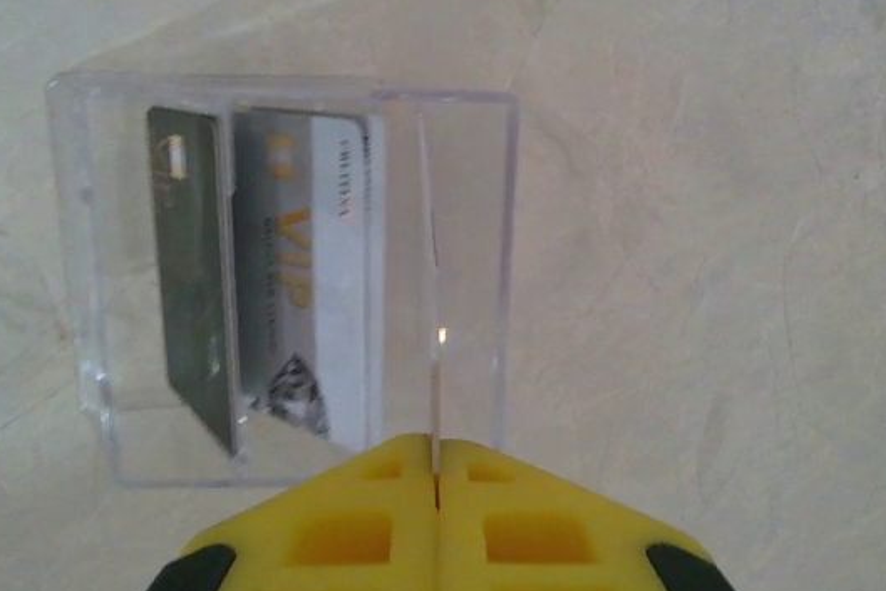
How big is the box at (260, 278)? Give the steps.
Real size ~ 14.2 cm
Endpoints: (67, 278), (508, 278)
Size in pixels = 508 - 67 = 441 px
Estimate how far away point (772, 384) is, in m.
0.273
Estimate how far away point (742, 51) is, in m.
0.234
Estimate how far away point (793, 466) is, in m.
0.287
